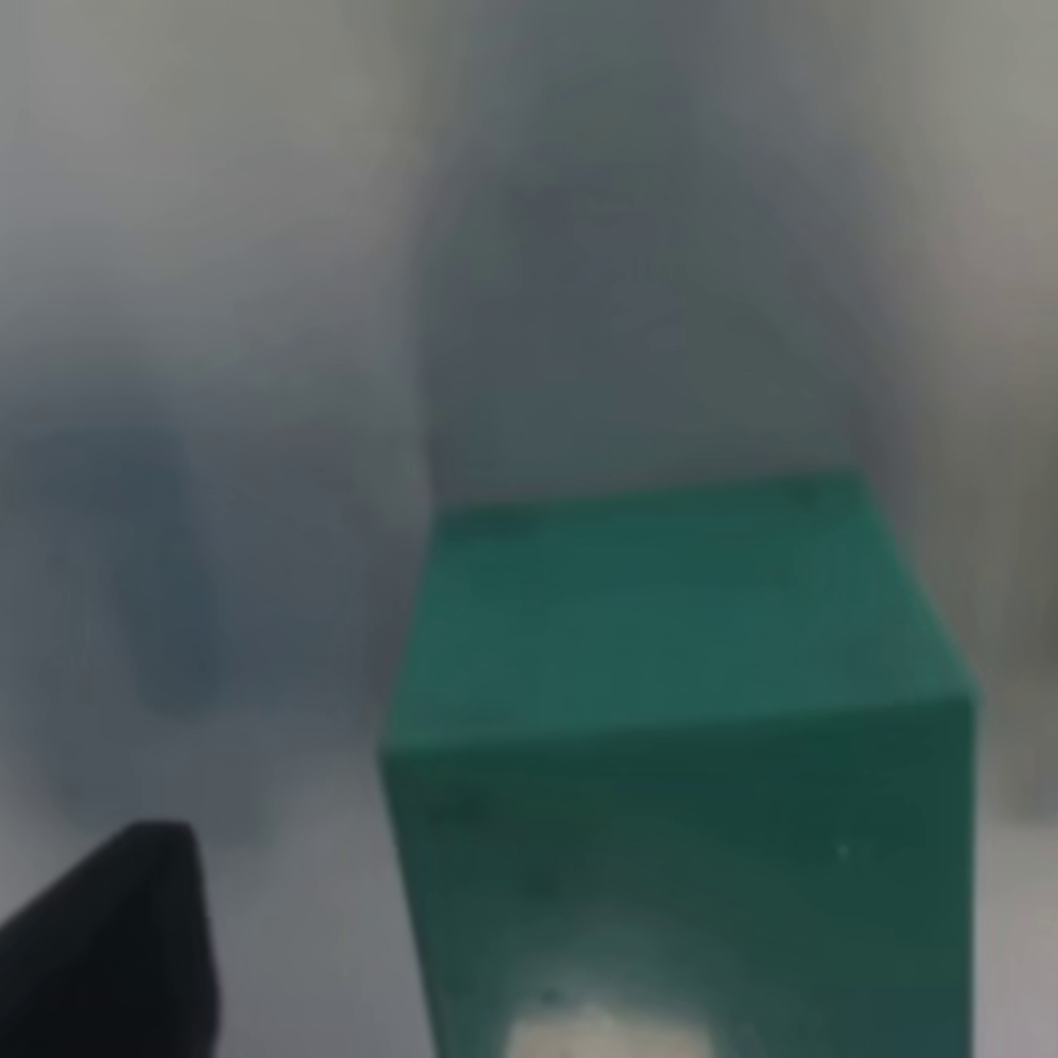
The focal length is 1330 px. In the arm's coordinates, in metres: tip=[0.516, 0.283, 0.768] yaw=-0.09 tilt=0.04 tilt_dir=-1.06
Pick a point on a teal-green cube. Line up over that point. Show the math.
Teal-green cube: at (679, 748)
Where the gripper would land: (661, 862)
Gap right in the picture ≈ 0.000 m
Gap up in the picture ≈ 0.027 m
Picture right, in the arm's axes = (cos(yaw), sin(yaw)) = (cos(-0.09), sin(-0.09)) = (0.996, -0.090)
Picture up, in the arm's axes = (-sin(yaw), cos(yaw)) = (0.090, 0.996)
Move = gap right * picture right + gap up * picture up = 0.000 * (0.996, -0.090) + 0.027 * (0.090, 0.996) = (0.002, 0.027) m
New position = tip + move = (0.516, 0.283) + (0.002, 0.027) = (0.518, 0.310) m
Distance to move = sqrt(0.002^2 + 0.027^2) = 0.027 m
Lined up to begin with (within 0.02 m)? 0.027 >= 0.02, so no
